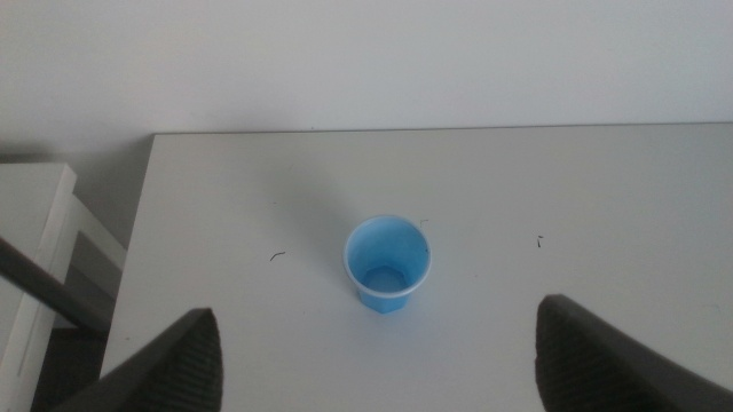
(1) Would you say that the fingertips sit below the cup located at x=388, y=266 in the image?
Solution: yes
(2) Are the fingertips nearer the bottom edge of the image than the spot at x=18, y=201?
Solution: yes
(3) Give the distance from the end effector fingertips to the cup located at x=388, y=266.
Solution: about 14.5 inches
